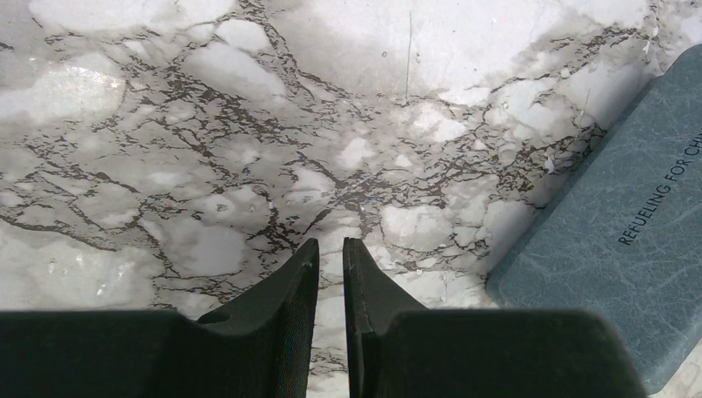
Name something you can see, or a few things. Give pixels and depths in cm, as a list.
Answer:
- case (630, 247): 15.2 cm

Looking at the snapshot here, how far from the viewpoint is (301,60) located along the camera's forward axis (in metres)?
0.143

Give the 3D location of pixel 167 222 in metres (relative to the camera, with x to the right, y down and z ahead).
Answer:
(-0.068, 0.009, 0.139)

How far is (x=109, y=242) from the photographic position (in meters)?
0.134

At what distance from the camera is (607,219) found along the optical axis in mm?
163

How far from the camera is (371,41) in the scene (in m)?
0.151

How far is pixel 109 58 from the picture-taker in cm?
12.1

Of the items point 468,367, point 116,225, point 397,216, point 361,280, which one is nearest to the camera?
point 468,367

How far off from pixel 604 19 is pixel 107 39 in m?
0.223

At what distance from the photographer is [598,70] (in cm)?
19.8

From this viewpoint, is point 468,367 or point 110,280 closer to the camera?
point 468,367

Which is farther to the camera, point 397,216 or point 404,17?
point 397,216

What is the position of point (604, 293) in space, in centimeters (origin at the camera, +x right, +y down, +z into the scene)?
(10.0, 3.7, 14.8)

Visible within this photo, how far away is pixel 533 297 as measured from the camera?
16.4 centimetres

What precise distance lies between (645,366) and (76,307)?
0.203 meters

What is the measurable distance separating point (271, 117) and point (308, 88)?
0.018 metres

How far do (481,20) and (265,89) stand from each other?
0.100m

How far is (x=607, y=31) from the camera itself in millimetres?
193
